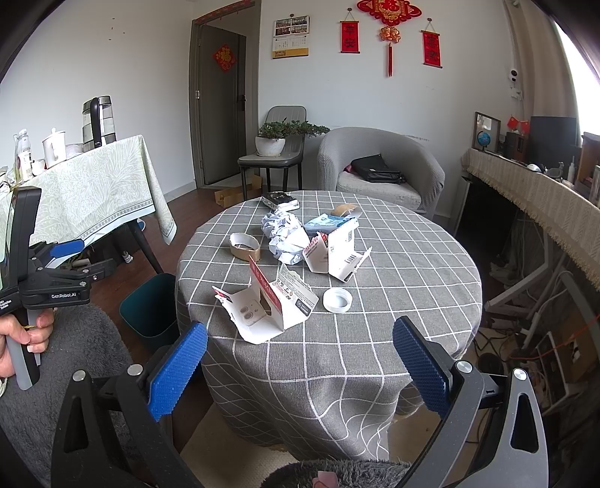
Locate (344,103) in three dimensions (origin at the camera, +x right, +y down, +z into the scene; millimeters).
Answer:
(342, -1133, 1454)

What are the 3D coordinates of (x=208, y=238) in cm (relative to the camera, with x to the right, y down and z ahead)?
(-15.1, -2.3, 36.2)

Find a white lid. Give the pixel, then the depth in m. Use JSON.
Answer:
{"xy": [338, 299], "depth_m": 0.248}

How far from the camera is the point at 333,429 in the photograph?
15.6cm

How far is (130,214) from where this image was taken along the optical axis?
0.627m

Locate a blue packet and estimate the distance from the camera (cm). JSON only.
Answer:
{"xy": [323, 223], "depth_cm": 36.7}

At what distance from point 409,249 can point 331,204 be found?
0.702ft

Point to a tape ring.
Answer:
[245,246]

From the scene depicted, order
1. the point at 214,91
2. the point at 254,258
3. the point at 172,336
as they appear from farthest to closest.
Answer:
the point at 214,91, the point at 172,336, the point at 254,258

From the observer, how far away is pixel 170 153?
1928 millimetres

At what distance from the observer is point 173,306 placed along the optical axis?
2.342 ft

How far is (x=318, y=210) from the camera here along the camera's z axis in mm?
466

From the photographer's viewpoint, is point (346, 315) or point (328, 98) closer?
point (346, 315)

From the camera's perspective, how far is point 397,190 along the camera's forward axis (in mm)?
1165

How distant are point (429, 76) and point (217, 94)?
87.92 inches

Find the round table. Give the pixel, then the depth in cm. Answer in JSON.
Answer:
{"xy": [375, 263], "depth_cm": 31.3}

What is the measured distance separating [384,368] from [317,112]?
184.4 centimetres

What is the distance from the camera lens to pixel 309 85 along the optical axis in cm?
146.5

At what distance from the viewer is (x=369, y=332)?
21.1 cm

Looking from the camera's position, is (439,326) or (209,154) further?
(209,154)

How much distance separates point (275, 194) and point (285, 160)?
107.6cm
